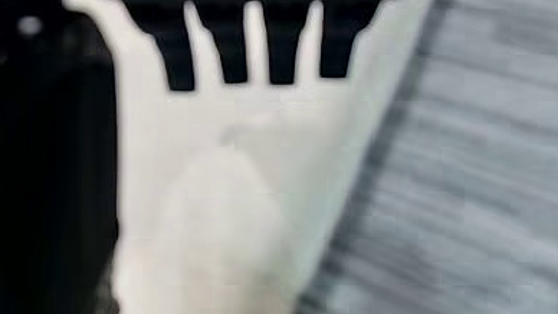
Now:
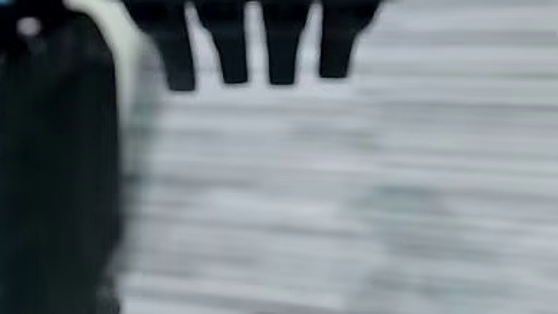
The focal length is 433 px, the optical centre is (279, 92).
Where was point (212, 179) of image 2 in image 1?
[461, 179]
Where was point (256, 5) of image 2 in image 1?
on the gripper
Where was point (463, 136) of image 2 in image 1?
out of view
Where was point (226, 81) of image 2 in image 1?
on the gripper
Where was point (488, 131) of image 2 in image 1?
out of view
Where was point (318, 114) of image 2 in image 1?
out of view
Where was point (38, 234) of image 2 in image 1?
on the gripper
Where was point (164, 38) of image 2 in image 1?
on the gripper
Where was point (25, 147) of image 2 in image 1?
on the gripper
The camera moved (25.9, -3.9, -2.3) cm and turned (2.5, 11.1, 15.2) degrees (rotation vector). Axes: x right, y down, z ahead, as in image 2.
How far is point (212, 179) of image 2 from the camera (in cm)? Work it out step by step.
Same point in image 1: (461, 179)
Lens distortion: small
With the camera's turn undone = (461, 179) rotated by (-2.5, -11.1, -15.2) degrees = (388, 155)
Disparity in x = 388 - 212 = 176 px
Pixels from centre = 388 - 279 = 109 px
Depth = (focal length · move right - pixels from centre · move ahead) / disparity = (433 · 25.9 - 109 · (-2.3)) / 176 = (11214.7 - (-250.7)) / 176 = 11465.4 / 176 = 65.1 cm
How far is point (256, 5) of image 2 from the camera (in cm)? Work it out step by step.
Same point in image 1: it moves with the camera, so can't triangulate
Depth ≈ 8.7 cm
